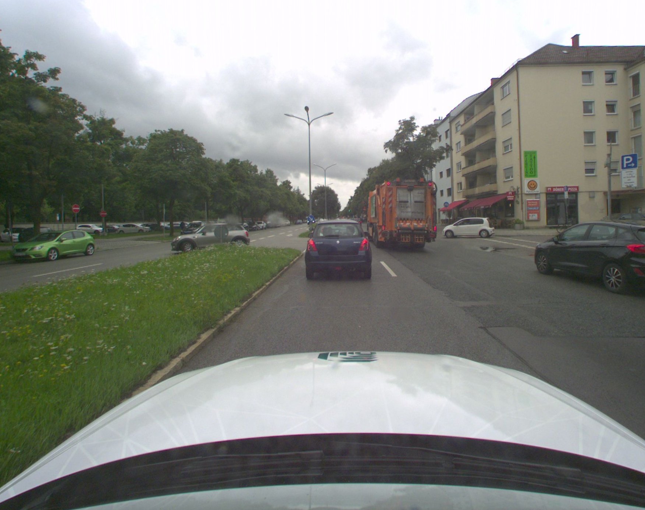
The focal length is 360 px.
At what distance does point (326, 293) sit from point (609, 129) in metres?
35.5

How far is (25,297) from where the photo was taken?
6.63 metres

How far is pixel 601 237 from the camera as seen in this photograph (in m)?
7.43

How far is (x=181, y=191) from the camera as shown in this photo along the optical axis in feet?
125

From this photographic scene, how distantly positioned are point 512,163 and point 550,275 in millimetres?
27770

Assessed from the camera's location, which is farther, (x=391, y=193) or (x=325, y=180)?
(x=325, y=180)

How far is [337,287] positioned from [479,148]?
127ft

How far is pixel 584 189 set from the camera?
3035 centimetres

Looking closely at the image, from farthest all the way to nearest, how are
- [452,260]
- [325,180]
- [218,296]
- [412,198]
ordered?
[325,180] → [412,198] → [452,260] → [218,296]

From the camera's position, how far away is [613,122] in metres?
29.6

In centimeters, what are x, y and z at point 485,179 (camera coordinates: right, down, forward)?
(1913, -867, 4002)

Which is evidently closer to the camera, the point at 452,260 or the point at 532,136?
the point at 452,260

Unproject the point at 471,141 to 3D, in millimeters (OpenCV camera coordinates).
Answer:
(19438, -14584, 44137)

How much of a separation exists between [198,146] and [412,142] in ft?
72.2

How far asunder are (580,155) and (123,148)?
1924 inches

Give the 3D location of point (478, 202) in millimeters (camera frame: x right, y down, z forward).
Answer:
(17000, -5590, 37366)

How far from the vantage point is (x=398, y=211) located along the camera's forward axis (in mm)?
15007

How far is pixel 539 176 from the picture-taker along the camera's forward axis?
30.4m

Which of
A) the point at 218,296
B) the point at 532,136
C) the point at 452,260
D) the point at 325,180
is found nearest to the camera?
the point at 218,296

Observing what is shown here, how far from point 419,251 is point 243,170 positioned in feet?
146

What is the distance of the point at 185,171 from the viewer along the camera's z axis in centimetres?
3461

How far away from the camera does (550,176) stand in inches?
1195

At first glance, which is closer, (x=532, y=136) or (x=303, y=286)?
(x=303, y=286)
